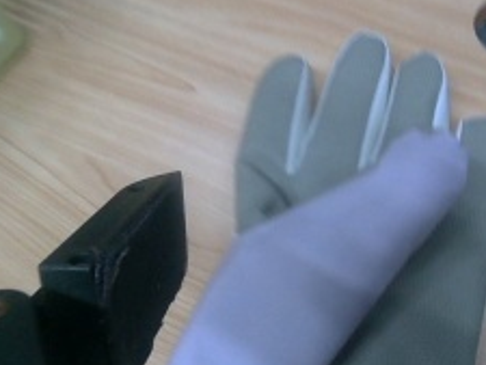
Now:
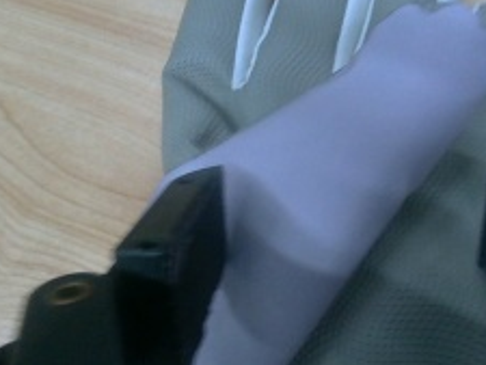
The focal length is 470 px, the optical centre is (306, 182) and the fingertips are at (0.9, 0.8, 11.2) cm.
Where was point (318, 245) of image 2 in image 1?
[351, 287]
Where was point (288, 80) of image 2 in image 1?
[328, 171]
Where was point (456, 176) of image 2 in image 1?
[444, 243]
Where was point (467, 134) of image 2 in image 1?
[451, 216]
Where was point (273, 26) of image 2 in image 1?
[317, 131]
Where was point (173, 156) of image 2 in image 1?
[246, 221]
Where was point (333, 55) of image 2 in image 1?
[359, 153]
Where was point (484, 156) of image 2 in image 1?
[463, 231]
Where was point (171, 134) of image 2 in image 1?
[244, 206]
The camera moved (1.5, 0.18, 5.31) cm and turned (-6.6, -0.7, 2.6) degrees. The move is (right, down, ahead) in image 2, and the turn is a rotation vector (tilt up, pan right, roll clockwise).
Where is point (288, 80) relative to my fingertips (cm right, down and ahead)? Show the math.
In image 1: (328, 171)
Lens distortion: small
Corrected for the turn = (328, 171) rotated by (6.6, 0.7, -2.6) degrees = (332, 115)
Shift in x = 332 - 288 = 44 px
Pixels from centre = 332 - 306 = 26 px
Depth = (focal length × move right - pixels from centre × move ahead) / shift = (470 × 1.5 - 26 × 5.31) / 44 = (705 - 138.06) / 44 = 566.94 / 44 = 12.9 cm
Right of the camera = (x - centre x) × depth / focal length = (288 - 306) × 12.9 / 470 = -0.5 cm
Down from the camera = (y - centre y) × depth / focal length = (80 - 182) × 12.9 / 470 = -2.8 cm
From the fingertips = (right, down, depth) - fingertips = (-0.5, -2.8, 12.9) - (0.9, 0.8, 11.2) = (-1.4, -3.6, 1.7) cm
Between the fingers? no
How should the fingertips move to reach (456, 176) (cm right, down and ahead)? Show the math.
In image 1: (444, 243)
Lens distortion: small
Corrected for the turn = (444, 243) rotated by (6.6, 0.7, -2.6) degrees = (451, 182)
Shift in y = 182 - 176 = 6 px, too small to triangulate
Depth by eye ≈ 11.4 cm
Right of the camera = (x - centre x) × depth / focal length = (456 - 306) × 11.4 / 470 = 3.6 cm
Down from the camera = (y - centre y) × depth / focal length = (176 - 182) × 11.4 / 470 = -0.1 cm
From the fingertips = (right, down, depth) - fingertips = (3.6, -0.1, 11.4) - (0.9, 0.8, 11.2) = (2.7, -0.9, 0.2) cm
Between the fingers? maybe
